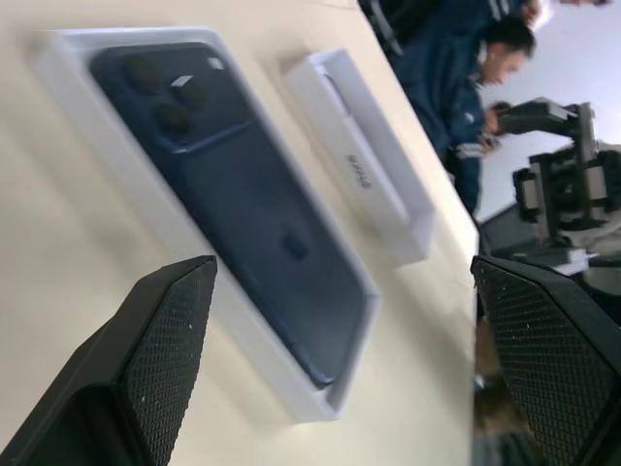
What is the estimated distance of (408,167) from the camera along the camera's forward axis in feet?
1.157

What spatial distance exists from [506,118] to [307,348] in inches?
6.34

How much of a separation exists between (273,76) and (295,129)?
1.52 inches

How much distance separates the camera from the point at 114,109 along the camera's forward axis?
126 millimetres

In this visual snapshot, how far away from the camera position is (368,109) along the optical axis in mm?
335

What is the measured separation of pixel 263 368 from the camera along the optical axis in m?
0.151

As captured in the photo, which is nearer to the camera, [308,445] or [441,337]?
[308,445]

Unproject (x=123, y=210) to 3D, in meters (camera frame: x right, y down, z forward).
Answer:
(-0.065, -0.010, 0.129)

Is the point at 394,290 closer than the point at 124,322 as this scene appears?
No

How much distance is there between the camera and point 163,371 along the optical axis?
68mm

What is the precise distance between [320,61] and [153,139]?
0.670ft

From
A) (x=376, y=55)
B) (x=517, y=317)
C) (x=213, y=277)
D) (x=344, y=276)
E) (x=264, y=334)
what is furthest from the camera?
(x=376, y=55)

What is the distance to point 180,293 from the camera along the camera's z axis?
0.078m

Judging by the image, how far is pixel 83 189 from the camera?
12.0 cm

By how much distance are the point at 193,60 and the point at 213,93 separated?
0.053 feet

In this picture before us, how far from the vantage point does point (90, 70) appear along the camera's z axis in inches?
4.81

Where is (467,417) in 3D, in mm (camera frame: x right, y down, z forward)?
(132, 154, 324)

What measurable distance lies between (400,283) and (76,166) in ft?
0.805

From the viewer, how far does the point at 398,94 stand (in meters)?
0.528

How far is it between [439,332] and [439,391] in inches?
2.26

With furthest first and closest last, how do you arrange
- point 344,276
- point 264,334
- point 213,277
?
point 344,276 → point 264,334 → point 213,277

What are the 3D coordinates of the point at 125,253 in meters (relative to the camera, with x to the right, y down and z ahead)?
(-0.062, 0.005, 0.125)
